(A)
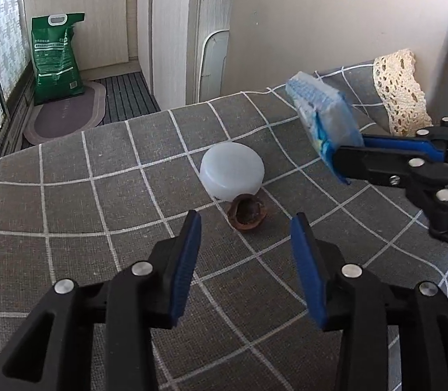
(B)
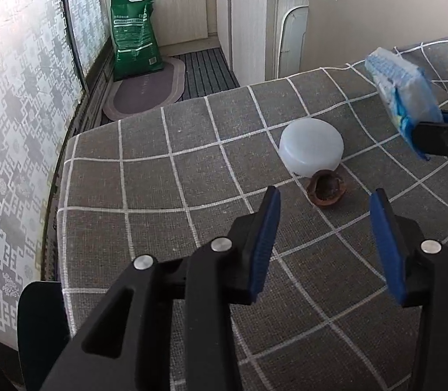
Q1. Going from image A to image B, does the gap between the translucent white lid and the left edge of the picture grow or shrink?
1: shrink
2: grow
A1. 2

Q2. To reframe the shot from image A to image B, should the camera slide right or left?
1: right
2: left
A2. 2

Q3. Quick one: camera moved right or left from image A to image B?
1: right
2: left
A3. 2

